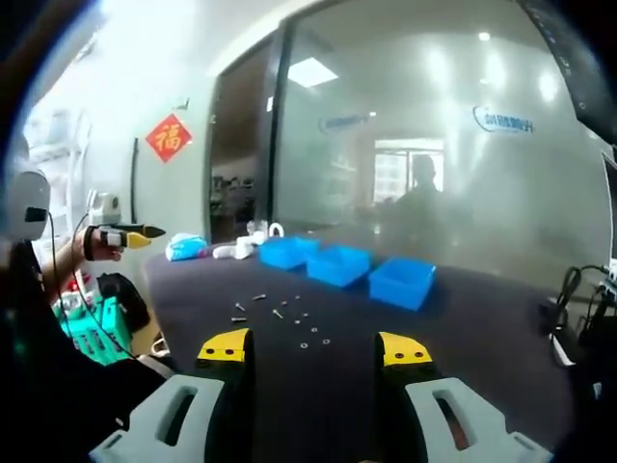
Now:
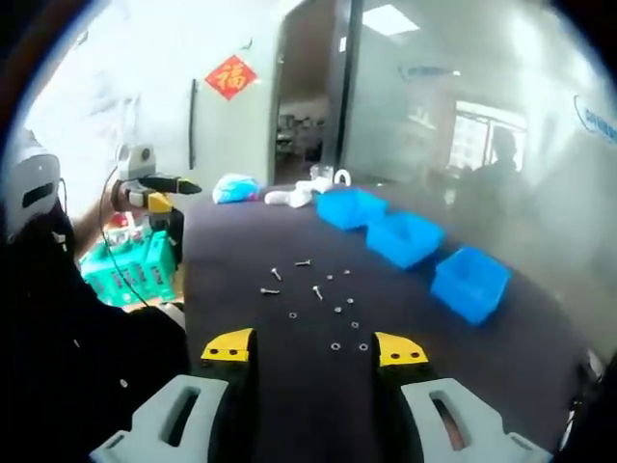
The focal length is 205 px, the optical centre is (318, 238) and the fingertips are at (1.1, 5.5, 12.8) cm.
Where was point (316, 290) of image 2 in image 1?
[276, 312]
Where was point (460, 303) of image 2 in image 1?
[396, 297]
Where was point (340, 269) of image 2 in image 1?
[291, 296]
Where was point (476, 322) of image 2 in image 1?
[415, 308]
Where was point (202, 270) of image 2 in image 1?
[176, 311]
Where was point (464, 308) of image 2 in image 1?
[401, 300]
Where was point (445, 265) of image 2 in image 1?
[377, 273]
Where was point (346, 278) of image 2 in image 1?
[297, 301]
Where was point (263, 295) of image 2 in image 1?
[234, 323]
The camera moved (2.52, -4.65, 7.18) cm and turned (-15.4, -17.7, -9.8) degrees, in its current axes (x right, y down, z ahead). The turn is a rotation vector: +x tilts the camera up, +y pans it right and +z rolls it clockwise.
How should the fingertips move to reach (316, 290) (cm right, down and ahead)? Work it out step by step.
Match in image 1: (276, 312)
Lens distortion: too large to triangulate
Estimated depth ≈ 29.4 cm
Right of the camera = (x − centre x) × depth ÷ focal length = (316 − 318) × 29.4 ÷ 205 = -0.3 cm
Down from the camera = (y − centre y) × depth ÷ focal length = (290 − 238) × 29.4 ÷ 205 = 7.5 cm
Offset = (right, down, depth) − fingertips = (-0.3, 7.5, 29.4) − (1.1, 5.5, 12.8) = (-1.4, 2.0, 16.6) cm
Would the fingertips close on that exact spot? no
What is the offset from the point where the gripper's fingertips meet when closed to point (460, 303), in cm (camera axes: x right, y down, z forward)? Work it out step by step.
Match in image 1: (396, 297)
Lens distortion: too large to triangulate
Estimated depth ≈ 24.9 cm
Right of the camera ≈ 21.7 cm
Down from the camera ≈ 10.0 cm
Offset = (right, down, depth) − fingertips = (21.7, 10.0, 24.9) − (1.1, 5.5, 12.8) = (20.6, 4.5, 12.1) cm
Would the fingertips close on that exact spot? no
